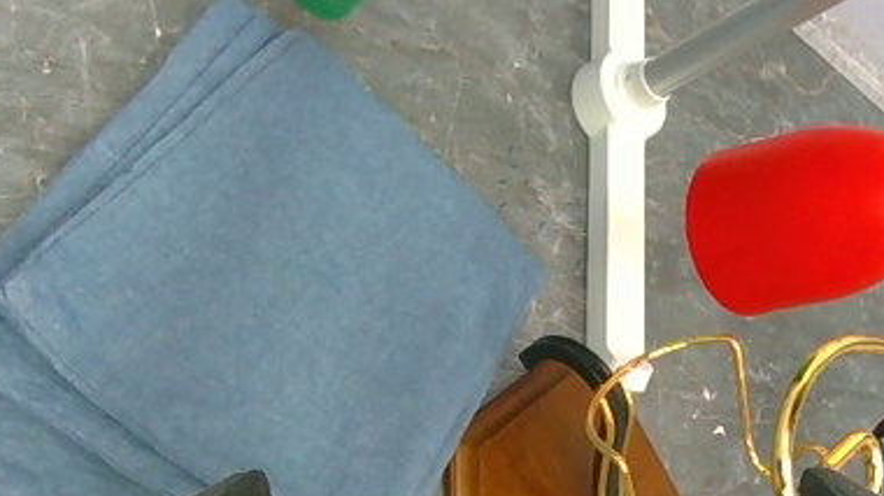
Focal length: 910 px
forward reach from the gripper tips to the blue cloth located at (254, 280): 8 in
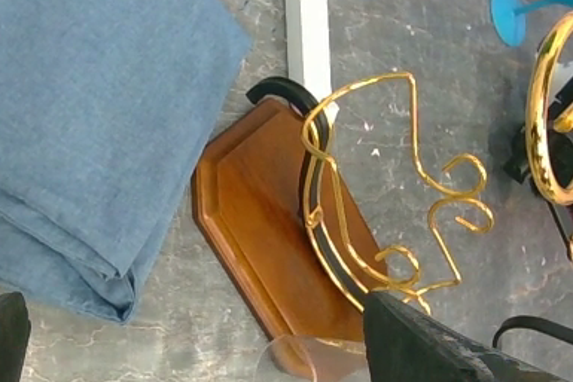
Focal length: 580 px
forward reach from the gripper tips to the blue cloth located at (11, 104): 7 in
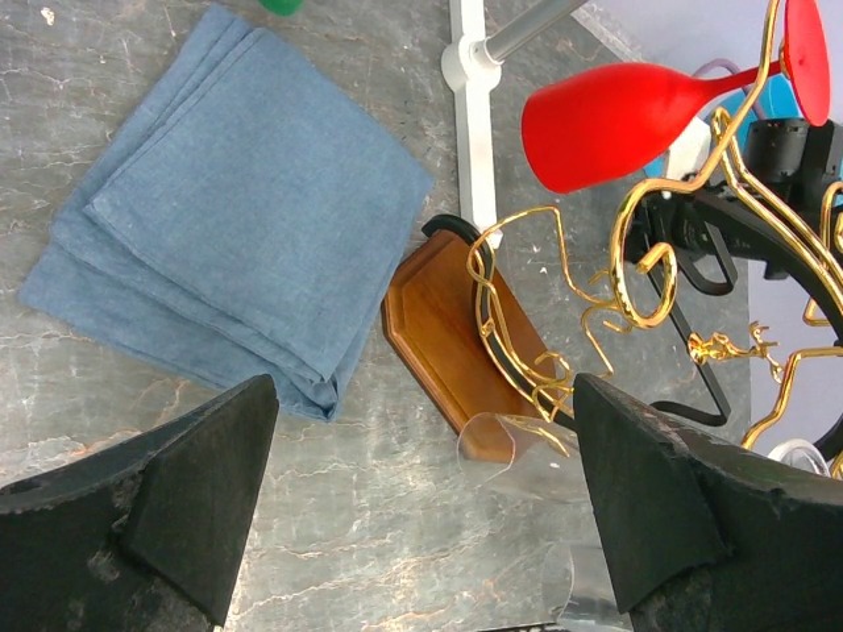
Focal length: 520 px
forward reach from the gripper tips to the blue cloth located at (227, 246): 7 in
